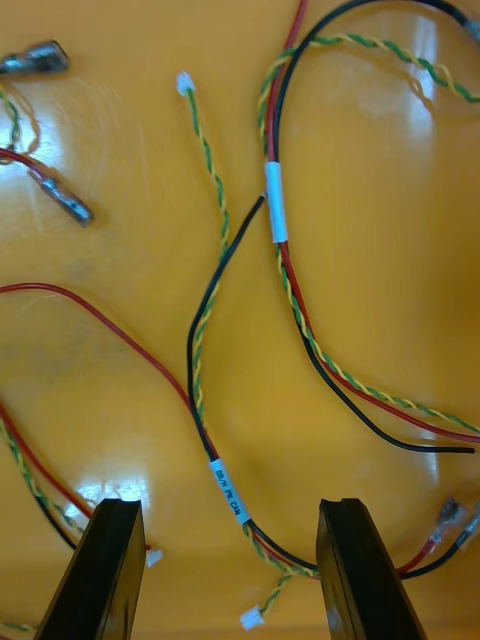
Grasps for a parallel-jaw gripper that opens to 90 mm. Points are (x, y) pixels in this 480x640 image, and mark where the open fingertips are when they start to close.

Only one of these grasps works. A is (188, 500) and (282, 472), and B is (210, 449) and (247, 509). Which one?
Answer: A

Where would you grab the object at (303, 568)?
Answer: [[196, 495], [264, 464]]

